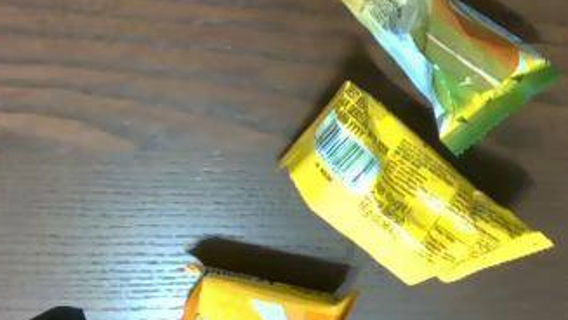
The yellow snack packet near column 379, row 185 is approximately 1.9in in width.
Judging from the image, the yellow snack packet near column 379, row 185 is about 3.7in long.
